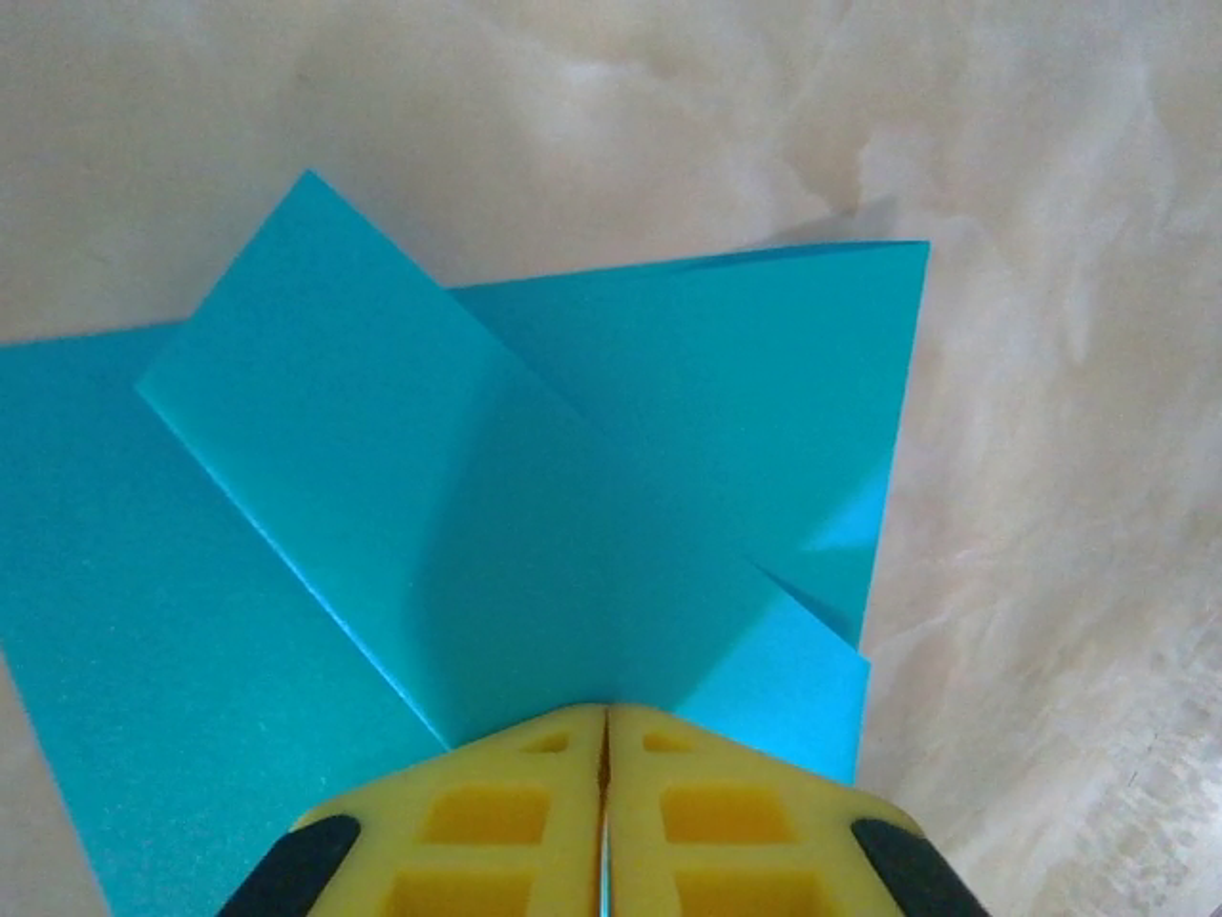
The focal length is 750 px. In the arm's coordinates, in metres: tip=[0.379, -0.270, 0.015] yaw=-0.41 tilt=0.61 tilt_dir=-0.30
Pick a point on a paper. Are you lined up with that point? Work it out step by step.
Paper: pixel (575, 480)
Spot straight below the gripper: (601, 735)
Offset right in the image ≈ -0.004 m
Offset up in the image ≈ 0.036 m
Image right, in the arm's axes = (cos(yaw), sin(yaw)) = (cos(-0.41), sin(-0.41)) = (0.917, -0.399)
Image up, in the arm's axes = (-sin(yaw), cos(yaw)) = (0.399, 0.917)
Move = offset right * image right + offset up * image up = -0.004 * (0.917, -0.399) + 0.036 * (0.399, 0.917) = (0.011, 0.035) m
Goal = tip + move = (0.379, -0.270) + (0.011, 0.035) = (0.390, -0.235) m
Length of the move = sqrt(0.011^2 + 0.035^2) = 0.037 m
Lined up (within 0.02 m)? 0.037 >= 0.02, so no
